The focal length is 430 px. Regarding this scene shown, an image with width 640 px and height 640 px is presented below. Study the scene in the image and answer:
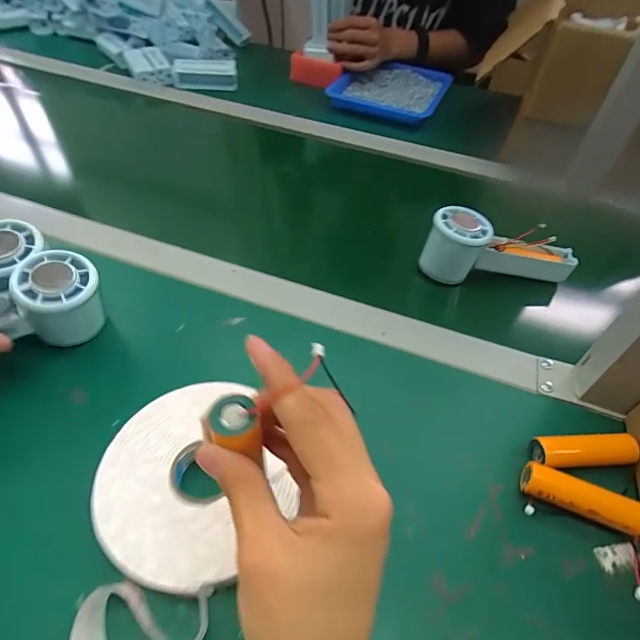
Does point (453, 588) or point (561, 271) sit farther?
point (561, 271)

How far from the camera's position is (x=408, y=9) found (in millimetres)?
820

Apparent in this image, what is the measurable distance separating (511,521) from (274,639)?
0.200 metres

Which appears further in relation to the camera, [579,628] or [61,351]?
[61,351]

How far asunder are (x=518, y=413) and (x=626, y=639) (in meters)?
0.142

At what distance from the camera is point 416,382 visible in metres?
0.358

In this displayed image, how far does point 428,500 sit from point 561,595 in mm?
91

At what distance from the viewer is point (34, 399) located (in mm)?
324

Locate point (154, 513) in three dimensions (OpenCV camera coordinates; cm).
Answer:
(-9.9, 11.6, 25.9)

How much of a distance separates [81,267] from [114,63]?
1.917ft

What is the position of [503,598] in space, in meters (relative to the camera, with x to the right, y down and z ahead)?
(0.110, 0.167, 0.258)

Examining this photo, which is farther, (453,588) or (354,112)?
(354,112)

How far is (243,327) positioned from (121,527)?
0.598 ft

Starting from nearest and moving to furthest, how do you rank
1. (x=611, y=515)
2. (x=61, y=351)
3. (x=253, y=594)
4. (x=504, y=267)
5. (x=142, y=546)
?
1. (x=253, y=594)
2. (x=142, y=546)
3. (x=611, y=515)
4. (x=61, y=351)
5. (x=504, y=267)

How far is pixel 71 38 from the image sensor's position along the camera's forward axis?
813 mm

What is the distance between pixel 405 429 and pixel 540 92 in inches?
19.12

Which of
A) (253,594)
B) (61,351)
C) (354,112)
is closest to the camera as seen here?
(253,594)

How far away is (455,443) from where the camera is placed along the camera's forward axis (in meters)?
0.327

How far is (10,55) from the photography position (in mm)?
768

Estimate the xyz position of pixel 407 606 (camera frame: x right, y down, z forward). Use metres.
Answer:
(0.051, 0.168, 0.253)

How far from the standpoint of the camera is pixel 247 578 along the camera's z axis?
0.154m

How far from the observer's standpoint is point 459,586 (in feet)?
0.856

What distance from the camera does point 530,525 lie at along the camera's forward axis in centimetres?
28.6
